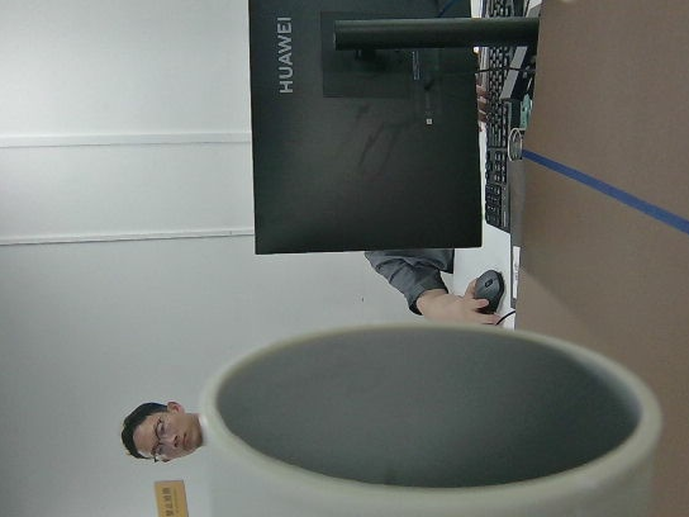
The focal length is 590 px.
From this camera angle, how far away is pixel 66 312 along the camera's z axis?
272.7 centimetres

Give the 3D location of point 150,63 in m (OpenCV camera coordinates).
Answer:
(-0.799, -0.801, 2.429)

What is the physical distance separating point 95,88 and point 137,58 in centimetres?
21.2

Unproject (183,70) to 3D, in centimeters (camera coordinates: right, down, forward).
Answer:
(-66.9, -78.2, 244.7)

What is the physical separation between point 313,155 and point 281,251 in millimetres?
136

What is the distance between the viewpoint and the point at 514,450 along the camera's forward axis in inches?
5.75

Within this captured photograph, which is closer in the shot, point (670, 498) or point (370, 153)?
point (670, 498)

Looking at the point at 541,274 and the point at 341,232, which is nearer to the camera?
the point at 541,274

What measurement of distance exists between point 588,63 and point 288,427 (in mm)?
532

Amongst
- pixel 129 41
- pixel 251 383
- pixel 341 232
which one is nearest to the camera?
pixel 251 383

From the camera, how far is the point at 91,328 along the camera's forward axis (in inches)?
108.86

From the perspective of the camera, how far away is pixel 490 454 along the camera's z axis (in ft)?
0.484

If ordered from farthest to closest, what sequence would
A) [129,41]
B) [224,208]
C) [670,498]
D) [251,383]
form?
1. [224,208]
2. [129,41]
3. [670,498]
4. [251,383]

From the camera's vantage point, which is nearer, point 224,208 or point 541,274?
point 541,274

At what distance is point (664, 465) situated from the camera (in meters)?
0.469

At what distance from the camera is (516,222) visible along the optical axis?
85.6 cm

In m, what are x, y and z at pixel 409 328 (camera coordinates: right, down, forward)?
(0.017, 0.019, 0.155)

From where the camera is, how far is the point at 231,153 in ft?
8.443

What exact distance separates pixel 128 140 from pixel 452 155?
204.1 cm

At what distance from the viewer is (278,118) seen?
788 mm

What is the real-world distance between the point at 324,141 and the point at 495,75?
1.124ft

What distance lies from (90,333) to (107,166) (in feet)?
2.611

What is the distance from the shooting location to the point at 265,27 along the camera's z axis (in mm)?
795
